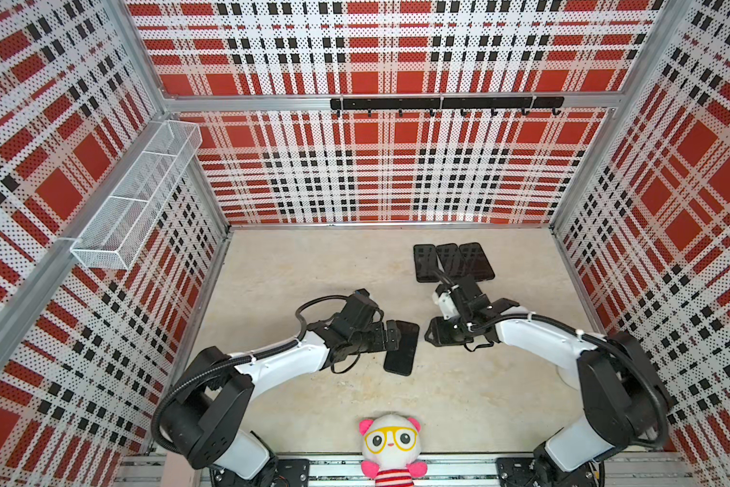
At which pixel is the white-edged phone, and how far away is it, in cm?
(474, 256), 114.5 cm
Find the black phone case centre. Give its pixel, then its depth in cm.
(427, 268), 113.2 cm
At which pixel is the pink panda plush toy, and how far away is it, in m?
(392, 442), 0.722 m
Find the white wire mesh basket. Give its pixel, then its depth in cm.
(112, 239), 69.3 cm
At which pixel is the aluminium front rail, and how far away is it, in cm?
(338, 479), 76.0 cm
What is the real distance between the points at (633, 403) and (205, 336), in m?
0.963
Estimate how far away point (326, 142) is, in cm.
103.6
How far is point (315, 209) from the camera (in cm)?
124.9
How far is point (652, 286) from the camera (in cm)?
84.8
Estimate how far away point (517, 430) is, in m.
0.815
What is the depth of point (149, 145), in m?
0.816
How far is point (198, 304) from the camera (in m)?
1.094
